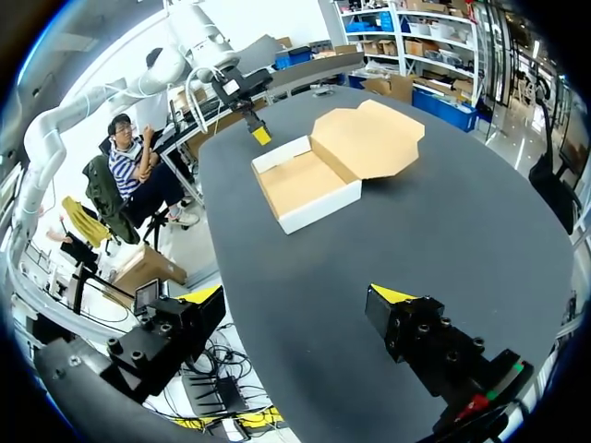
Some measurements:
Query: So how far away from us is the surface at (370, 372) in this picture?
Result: 16.4 centimeters.
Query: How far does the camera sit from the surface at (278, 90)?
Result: 165.4 centimeters.
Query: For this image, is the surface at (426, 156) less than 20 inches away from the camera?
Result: Yes.
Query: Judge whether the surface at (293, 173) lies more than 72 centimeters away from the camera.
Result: No.
